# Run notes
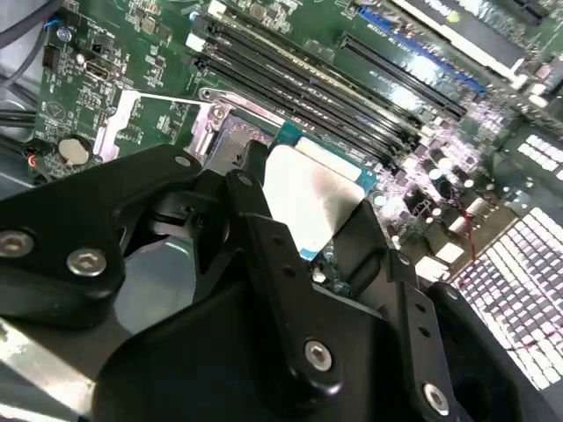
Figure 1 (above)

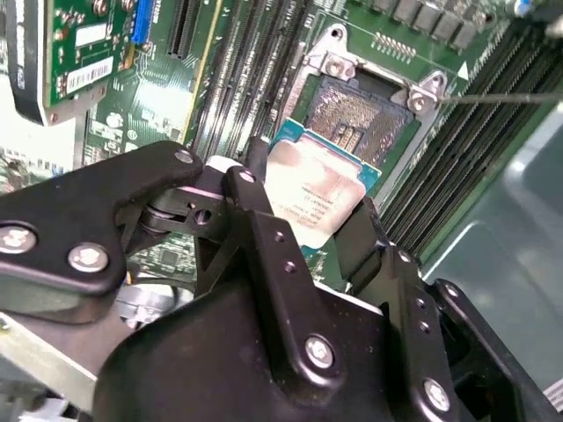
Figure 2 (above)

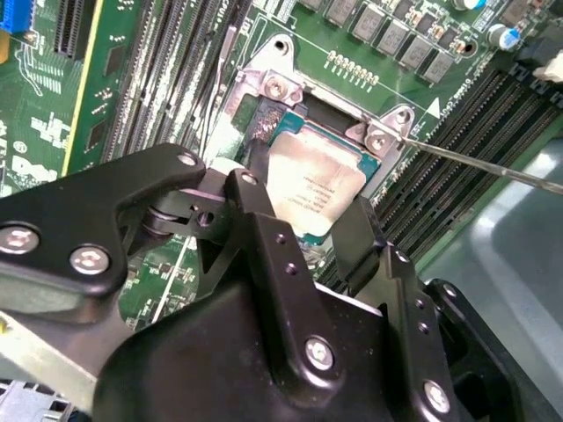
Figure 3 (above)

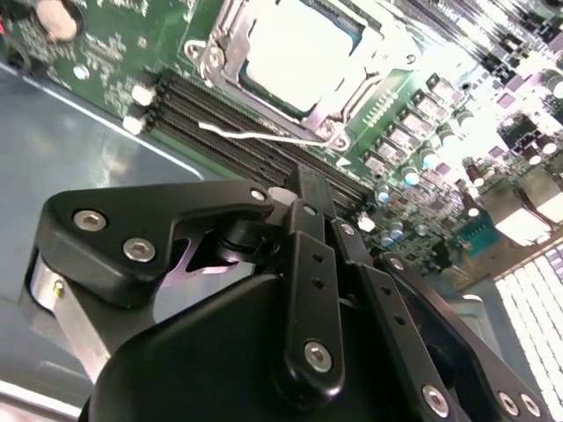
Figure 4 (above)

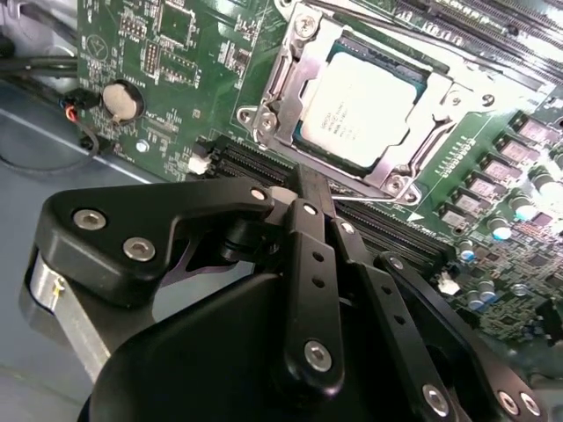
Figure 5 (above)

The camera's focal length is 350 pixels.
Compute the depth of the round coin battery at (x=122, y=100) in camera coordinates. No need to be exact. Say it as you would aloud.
eighteen centimetres
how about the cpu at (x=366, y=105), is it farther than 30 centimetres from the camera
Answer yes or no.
no
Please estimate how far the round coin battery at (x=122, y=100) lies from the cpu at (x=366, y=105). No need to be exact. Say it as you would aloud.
thirteen centimetres
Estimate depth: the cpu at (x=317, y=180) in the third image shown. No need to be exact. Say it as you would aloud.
fifteen centimetres
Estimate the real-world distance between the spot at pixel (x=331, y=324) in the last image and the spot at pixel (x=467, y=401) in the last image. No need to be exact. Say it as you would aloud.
four centimetres
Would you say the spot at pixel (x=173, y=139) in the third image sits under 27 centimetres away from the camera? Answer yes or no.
yes
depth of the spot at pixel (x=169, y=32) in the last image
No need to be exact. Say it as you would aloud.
sixteen centimetres
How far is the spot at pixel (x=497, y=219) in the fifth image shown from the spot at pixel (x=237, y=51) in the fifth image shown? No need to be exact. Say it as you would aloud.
fifteen centimetres
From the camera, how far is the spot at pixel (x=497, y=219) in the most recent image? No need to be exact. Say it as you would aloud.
seventeen centimetres
